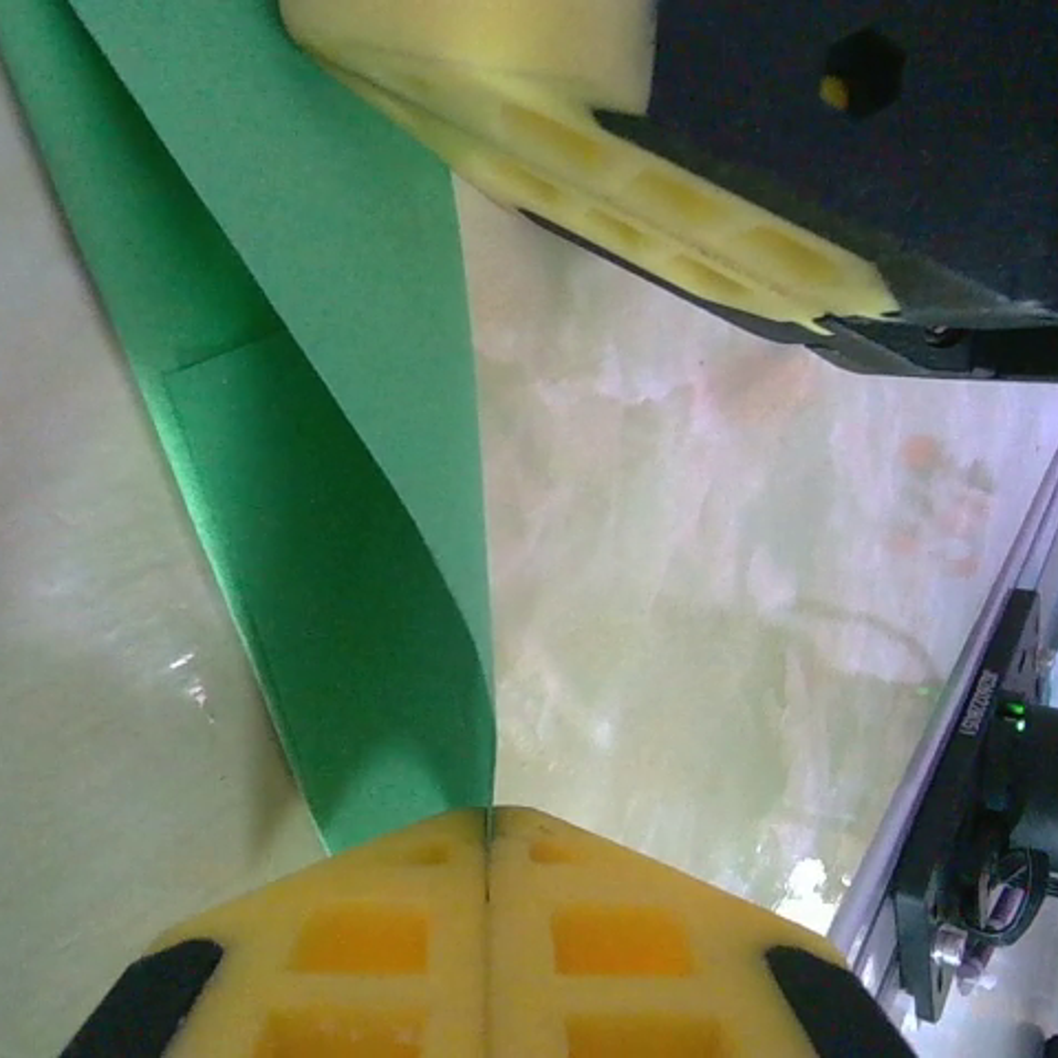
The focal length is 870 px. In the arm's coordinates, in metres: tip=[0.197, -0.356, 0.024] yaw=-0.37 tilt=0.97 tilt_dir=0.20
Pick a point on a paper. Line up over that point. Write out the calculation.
Paper: pixel (325, 419)
Going straight down, the gripper lands at: (433, 782)
Error right in the picture ~ -0.016 m
Error up in the picture ~ 0.041 m
Picture right, in the arm's axes = (cos(yaw), sin(yaw)) = (cos(-0.37), sin(-0.37)) = (0.932, -0.362)
Picture up, in the arm's axes = (-sin(yaw), cos(yaw)) = (0.362, 0.932)
Move = error right * picture right + error up * picture up = -0.016 * (0.932, -0.362) + 0.041 * (0.362, 0.932) = (0.000, 0.044) m
Target = tip + move = (0.197, -0.356) + (0.000, 0.044) = (0.197, -0.312) m
Distance to move = sqrt(0.000**2 + 0.044**2) = 0.044 m
Lined up before the move (within 0.02 m)? 0.044 >= 0.02, so no
